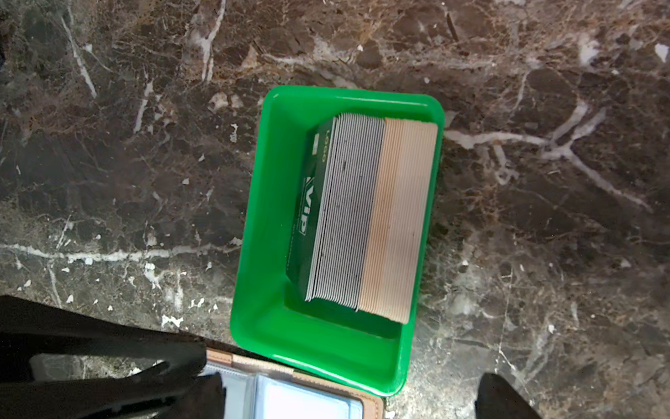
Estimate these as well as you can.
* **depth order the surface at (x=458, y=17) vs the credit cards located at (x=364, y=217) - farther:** surface at (x=458, y=17)
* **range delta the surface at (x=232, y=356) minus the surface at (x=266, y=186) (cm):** 4
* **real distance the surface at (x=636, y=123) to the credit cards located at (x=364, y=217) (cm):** 14
